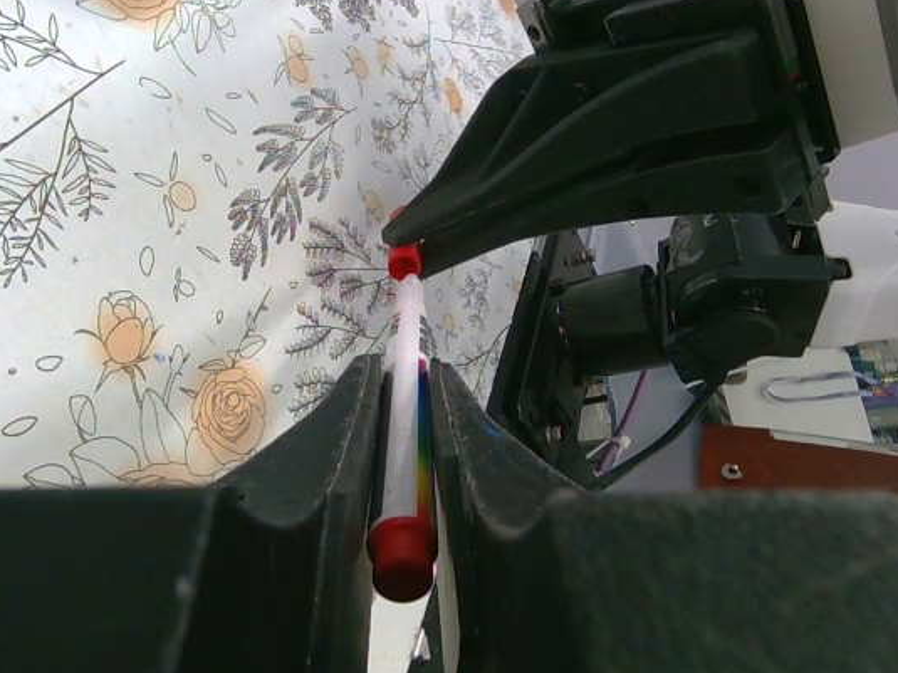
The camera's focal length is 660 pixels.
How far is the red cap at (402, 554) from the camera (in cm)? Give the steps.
True span ≈ 1.1 cm
Opposite edges: (402, 517), (402, 601)
Span in pixels = 601 - 517 = 84 px
Distance from the camera = focal length · true span / span in pixels = 660 · 1.1 / 84 = 8.6 cm
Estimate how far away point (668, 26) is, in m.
0.18
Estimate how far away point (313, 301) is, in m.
0.23
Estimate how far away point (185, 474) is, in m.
0.17
